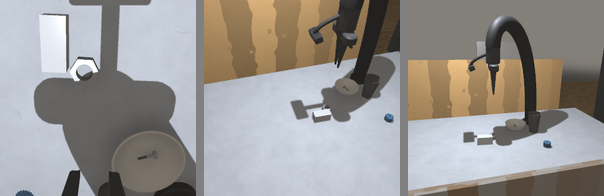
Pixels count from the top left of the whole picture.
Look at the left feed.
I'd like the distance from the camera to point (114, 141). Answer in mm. It's roughly 414 mm from the lens.
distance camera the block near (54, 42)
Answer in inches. Somewhere near 12.4 in.
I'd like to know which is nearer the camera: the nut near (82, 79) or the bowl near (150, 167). The closer one is the nut.
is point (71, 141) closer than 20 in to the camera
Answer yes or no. yes
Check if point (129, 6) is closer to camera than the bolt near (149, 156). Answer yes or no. yes
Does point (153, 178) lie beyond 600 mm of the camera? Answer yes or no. no
